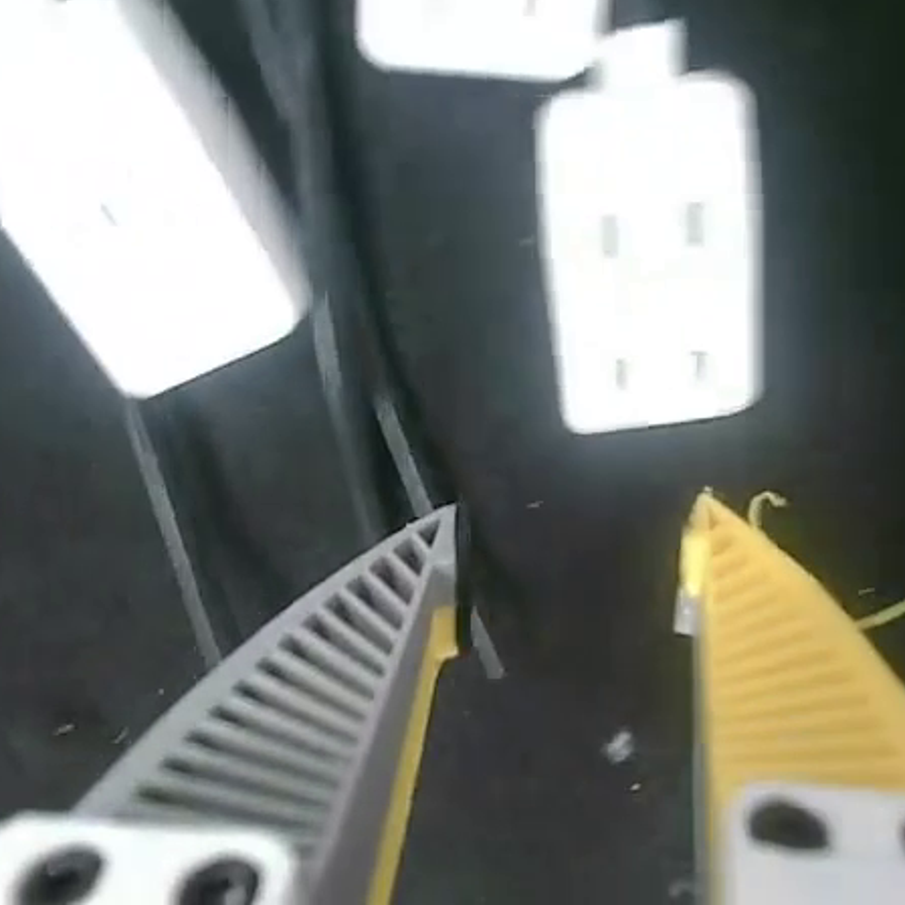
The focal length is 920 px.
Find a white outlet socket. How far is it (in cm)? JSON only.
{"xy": [655, 259], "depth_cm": 14.4}
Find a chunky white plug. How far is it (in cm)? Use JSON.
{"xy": [122, 200], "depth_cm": 12.4}
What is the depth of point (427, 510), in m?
0.166
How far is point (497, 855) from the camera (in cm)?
20.6
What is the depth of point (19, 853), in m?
0.069
